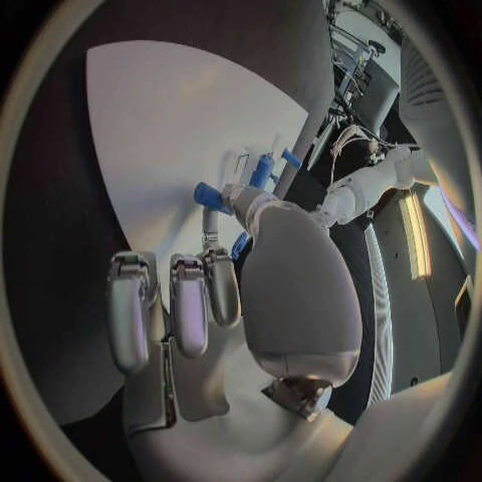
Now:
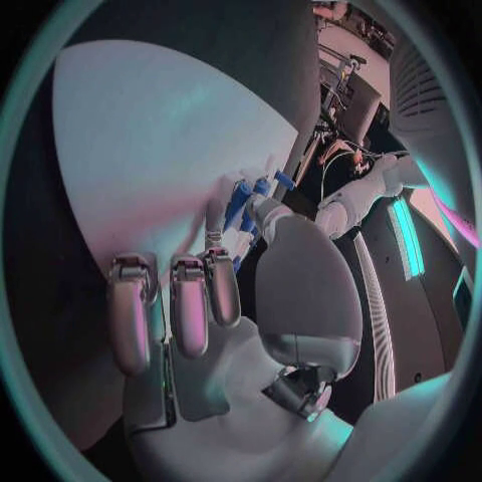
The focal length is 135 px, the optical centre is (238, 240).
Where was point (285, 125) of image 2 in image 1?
[294, 106]
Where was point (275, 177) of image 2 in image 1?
[283, 156]
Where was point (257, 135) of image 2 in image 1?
[263, 114]
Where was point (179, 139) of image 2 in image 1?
[190, 119]
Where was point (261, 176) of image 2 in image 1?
[266, 152]
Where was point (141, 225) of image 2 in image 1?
[157, 191]
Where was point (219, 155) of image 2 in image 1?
[226, 132]
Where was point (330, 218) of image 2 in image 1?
[338, 203]
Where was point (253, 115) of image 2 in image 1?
[259, 97]
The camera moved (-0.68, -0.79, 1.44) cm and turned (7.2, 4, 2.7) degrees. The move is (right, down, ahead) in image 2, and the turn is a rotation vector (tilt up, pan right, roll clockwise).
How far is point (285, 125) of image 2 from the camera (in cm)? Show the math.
In image 1: (294, 106)
Lens distortion: too large to triangulate
Depth ≈ 19.4 cm
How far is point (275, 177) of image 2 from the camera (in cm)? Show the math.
In image 1: (283, 156)
Lens distortion: too large to triangulate
Depth ≈ 26.2 cm
